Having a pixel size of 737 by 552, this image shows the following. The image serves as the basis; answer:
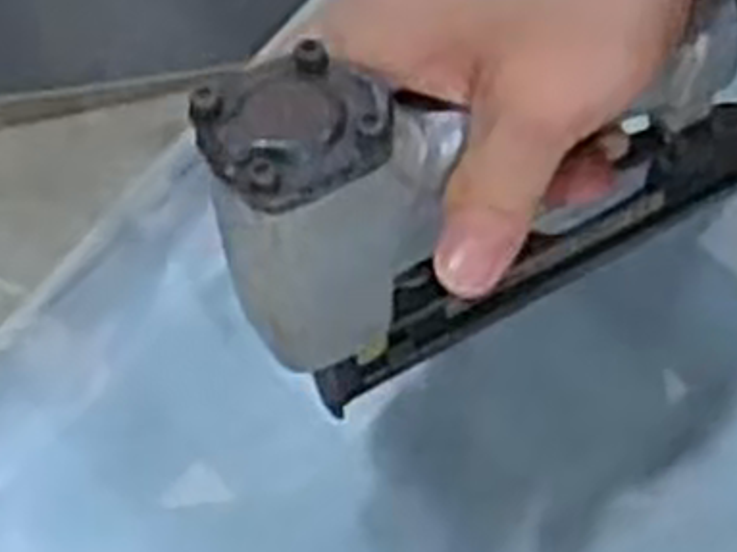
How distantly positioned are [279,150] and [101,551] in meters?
0.268

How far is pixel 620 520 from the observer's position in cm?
58.8

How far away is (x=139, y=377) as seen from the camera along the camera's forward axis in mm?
628

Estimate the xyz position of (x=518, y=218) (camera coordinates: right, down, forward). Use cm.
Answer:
(4.2, -1.6, 43.0)

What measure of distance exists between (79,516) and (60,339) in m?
0.073

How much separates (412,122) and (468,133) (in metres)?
0.019

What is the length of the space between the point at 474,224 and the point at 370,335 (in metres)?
0.053

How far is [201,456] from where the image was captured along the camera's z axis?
2.018 ft

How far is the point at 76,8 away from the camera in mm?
1052

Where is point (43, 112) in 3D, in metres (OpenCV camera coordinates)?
(-0.222, -0.112, 1.104)

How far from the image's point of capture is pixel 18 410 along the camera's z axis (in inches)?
25.04

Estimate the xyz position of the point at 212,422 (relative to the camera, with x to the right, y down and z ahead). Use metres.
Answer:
(-0.060, 0.058, 0.616)

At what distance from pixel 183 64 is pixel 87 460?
51.2 cm

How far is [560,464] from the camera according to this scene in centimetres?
59.4

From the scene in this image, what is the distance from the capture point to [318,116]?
40.8cm

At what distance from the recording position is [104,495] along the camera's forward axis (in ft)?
2.033

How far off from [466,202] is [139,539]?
24.3 centimetres

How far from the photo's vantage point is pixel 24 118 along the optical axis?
1.106 meters
